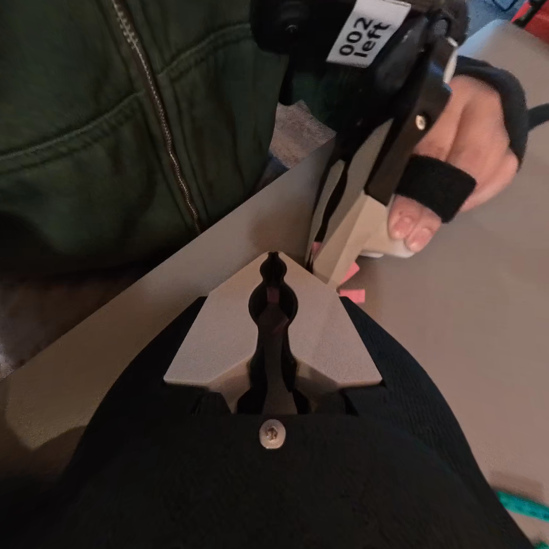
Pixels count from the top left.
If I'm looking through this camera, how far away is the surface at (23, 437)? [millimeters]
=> 117 millimeters.
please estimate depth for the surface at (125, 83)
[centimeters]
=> 12.4 centimeters.
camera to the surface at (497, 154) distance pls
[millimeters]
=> 126 millimeters.
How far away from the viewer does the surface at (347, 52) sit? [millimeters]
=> 145 millimeters.
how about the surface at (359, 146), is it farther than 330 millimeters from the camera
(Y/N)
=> N.
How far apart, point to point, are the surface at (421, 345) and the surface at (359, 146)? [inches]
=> 5.3 inches.
